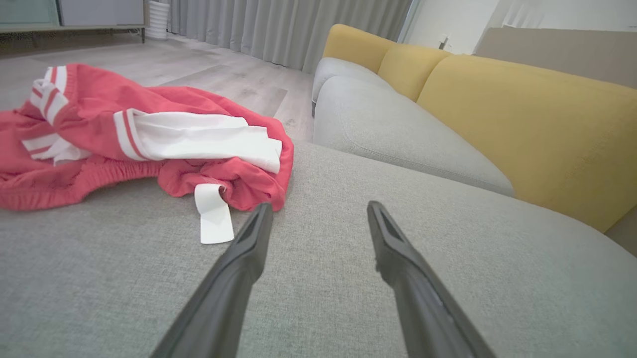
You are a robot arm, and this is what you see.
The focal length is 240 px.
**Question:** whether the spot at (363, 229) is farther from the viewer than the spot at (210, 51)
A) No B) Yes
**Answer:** A)

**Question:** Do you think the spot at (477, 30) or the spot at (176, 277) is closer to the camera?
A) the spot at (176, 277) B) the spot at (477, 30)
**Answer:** A)

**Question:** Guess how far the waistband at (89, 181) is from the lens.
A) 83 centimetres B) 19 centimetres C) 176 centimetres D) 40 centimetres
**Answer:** B)

